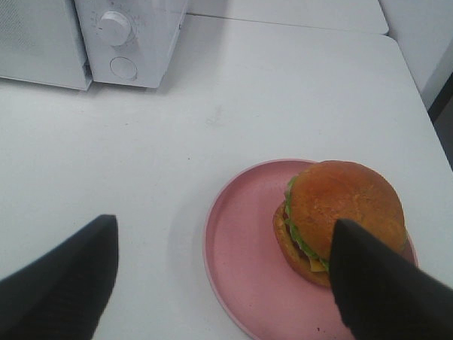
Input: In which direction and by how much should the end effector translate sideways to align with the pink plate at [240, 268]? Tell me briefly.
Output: Should be 1.5 cm to the right.
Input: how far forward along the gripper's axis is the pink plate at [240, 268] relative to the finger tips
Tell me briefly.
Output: The pink plate at [240, 268] is 19.6 cm ahead.
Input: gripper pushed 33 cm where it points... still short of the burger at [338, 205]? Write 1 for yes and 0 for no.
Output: 0
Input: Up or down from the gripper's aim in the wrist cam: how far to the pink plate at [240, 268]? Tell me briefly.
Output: Go 16.8 cm down.
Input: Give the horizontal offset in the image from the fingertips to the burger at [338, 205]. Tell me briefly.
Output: Maybe 9.4 cm to the right.
